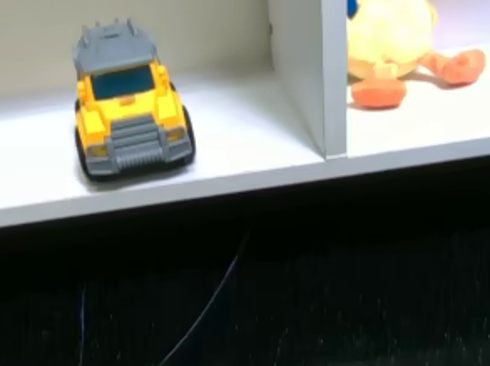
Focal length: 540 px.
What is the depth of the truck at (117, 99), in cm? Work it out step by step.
True size ~ 5.5 cm
Opposite edges: (76, 107), (175, 89)
Size in the image = sqrt((175 - 76)**2 + (107 - 89)**2) = 101 px
Depth = focal length * true size / size in the image = 540 * 5.5 / 101 = 29.4 cm
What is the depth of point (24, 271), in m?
0.420
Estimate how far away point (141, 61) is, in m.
0.289
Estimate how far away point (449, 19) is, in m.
0.413
